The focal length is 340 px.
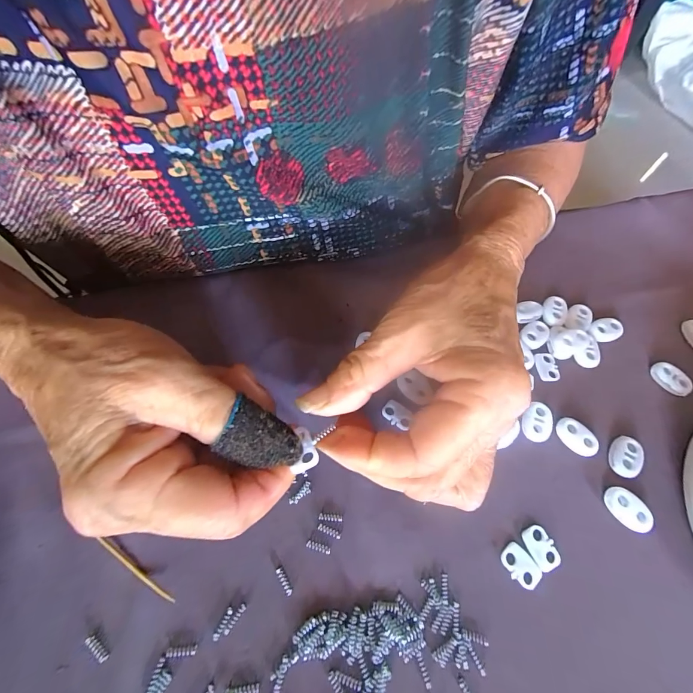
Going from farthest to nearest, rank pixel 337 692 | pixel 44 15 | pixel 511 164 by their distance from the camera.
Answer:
pixel 511 164, pixel 337 692, pixel 44 15

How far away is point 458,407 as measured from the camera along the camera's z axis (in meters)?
0.12

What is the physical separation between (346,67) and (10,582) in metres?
0.26

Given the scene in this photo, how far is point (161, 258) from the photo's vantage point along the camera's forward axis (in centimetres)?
20.3

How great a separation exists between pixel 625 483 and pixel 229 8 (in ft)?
0.89

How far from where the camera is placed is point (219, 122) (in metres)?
0.14

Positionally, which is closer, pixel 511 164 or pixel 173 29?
pixel 173 29

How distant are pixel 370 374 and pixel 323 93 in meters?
0.12

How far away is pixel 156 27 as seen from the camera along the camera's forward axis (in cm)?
11.5

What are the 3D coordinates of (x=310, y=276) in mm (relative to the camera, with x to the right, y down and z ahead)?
(-24, -47, 229)

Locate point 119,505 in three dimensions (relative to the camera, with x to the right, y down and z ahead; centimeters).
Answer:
(-7.0, 4.9, 10.5)

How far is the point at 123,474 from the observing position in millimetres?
107

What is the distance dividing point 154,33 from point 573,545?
0.908 feet

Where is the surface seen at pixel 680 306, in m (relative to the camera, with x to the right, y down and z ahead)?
(0.235, -0.028, 0.238)

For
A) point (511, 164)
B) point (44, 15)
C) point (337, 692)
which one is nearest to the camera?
point (44, 15)

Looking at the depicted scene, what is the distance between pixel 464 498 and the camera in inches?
5.83

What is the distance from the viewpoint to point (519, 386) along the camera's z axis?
0.12 meters

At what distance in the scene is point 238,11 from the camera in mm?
115

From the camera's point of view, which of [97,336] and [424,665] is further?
[424,665]

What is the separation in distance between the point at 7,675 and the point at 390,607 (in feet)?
0.51

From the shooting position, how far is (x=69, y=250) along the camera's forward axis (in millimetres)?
209

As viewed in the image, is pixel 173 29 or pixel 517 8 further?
pixel 517 8

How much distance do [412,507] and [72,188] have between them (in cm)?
22.2
